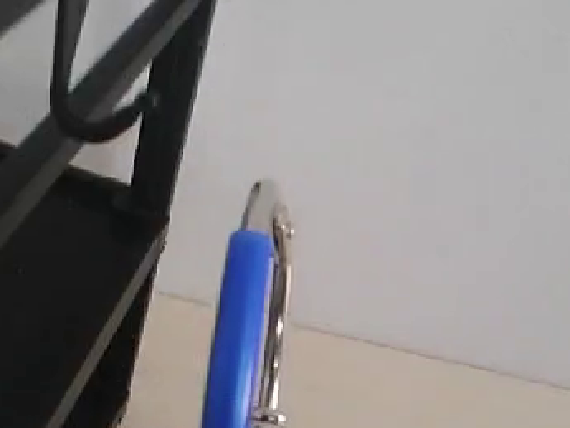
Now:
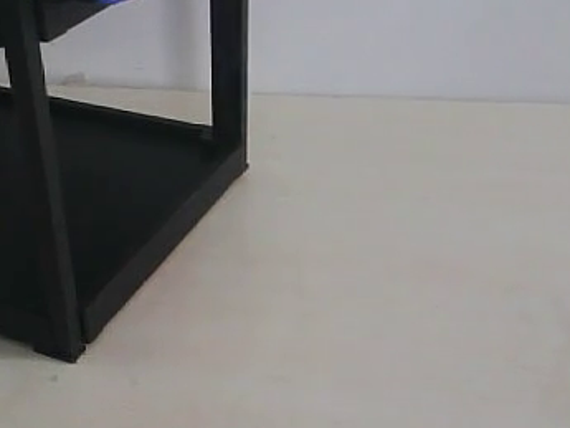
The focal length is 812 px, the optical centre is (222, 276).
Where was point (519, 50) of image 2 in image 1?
[402, 319]
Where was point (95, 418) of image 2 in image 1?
out of view
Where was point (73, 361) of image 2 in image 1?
out of view
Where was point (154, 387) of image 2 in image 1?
out of view
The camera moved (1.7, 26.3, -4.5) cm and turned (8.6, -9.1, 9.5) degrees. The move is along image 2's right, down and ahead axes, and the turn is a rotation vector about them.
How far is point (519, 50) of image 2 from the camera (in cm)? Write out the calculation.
Match in image 1: (402, 319)
Lens distortion: small
With the camera's turn undone = (402, 319) rotated by (-8.6, 9.1, -9.5) degrees = (563, 404)
Shift in y = 404 − 50 = 354 px
Pixels from centre = 404 − 276 = 128 px
Depth = (focal length × move down − pixels from centre × move ahead) / shift = (812 × 26.3 − 128 × (-4.5)) / 354 = (21355.6 − (-576)) / 354 = 21931.6 / 354 = 62.0 cm
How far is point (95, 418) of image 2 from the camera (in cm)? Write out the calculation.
Match in image 1: out of view, so can't triangulate
Depth by eye ≈ 37.2 cm
